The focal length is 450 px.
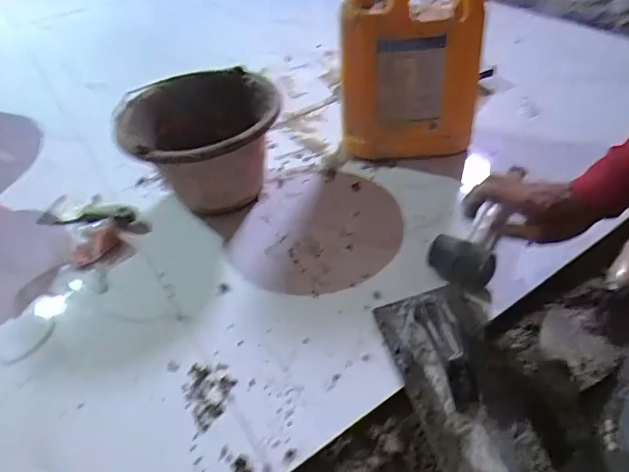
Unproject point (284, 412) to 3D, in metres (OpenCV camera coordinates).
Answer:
(-0.034, 0.199, 0.514)

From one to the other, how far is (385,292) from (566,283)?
25.1 cm

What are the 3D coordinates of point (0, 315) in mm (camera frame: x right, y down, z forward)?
(-517, 132, 755)

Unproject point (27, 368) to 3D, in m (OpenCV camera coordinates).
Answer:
(-0.363, 0.168, 0.579)

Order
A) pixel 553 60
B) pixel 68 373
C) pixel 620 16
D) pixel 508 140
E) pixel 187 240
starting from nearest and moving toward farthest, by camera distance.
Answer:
pixel 68 373 < pixel 187 240 < pixel 508 140 < pixel 553 60 < pixel 620 16

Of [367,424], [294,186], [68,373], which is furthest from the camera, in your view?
[294,186]

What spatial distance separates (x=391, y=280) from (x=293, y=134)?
0.425 m

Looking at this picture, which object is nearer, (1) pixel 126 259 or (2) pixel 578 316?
(2) pixel 578 316

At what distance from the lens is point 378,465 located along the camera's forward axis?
0.476 metres

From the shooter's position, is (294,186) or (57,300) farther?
(294,186)

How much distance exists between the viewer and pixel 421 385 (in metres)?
0.514

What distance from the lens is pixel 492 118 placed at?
915mm

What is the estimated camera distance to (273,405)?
52.0 cm

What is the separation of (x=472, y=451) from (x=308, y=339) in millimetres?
223

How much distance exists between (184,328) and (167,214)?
25.1 centimetres

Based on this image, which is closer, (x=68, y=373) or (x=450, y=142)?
(x=68, y=373)

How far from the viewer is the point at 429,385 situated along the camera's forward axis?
0.512 meters

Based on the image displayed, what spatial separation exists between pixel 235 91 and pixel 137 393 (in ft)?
1.577

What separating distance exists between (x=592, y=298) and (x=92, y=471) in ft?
2.113

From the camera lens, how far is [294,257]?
686mm

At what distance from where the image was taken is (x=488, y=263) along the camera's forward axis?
1.961 feet

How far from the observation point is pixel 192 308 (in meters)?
0.630

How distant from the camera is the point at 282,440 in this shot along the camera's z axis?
1.611 ft
